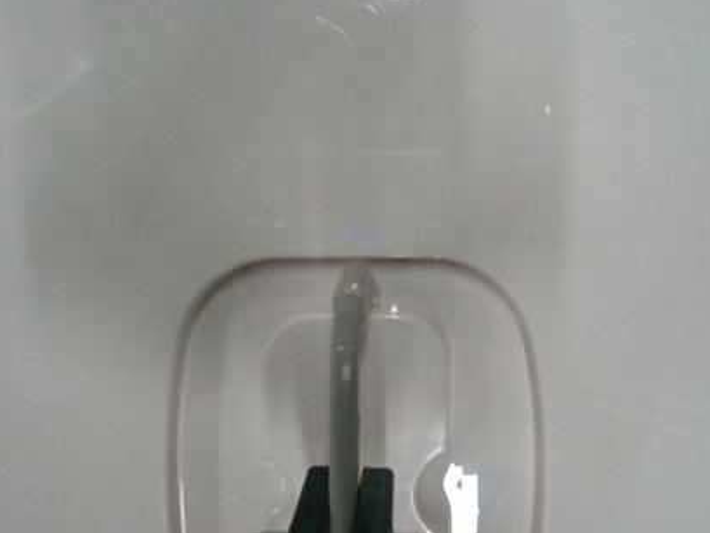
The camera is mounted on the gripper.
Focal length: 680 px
Query: So how far away from us is the spot at pixel column 117, row 89 in this picture in centimeters? A rough figure will do. Spell it out.
Result: Seventeen centimetres.
Query: How far is the spot at pixel column 129, row 381 from the spot at pixel column 370, row 365 in centimeters? A rough figure will do. Spell it out.
Result: Six centimetres.
Query: Quick one: depth of the spot at pixel column 299, row 412 in centimeters? A rough figure will do. Spell it out.
Result: Eighteen centimetres.
Query: Estimate the camera's range to the spot at pixel column 129, row 381. In centimeters, please. A rough figure will do. Spell it out.
Result: Eighteen centimetres.
Query: How far from the spot at pixel column 299, row 412 is the spot at pixel column 537, row 509 in centimeters? A rough figure will do. Spell it out.
Result: Seven centimetres.
Query: Does the spot at pixel column 370, row 365 sit beyond the 40 centimetres mark from the camera? Reply YES or NO.
Result: NO.
Query: What is the distance between the camera and the spot at pixel column 707, row 228 in centimeters? A rough figure will do. Spell it out.
Result: Sixteen centimetres.
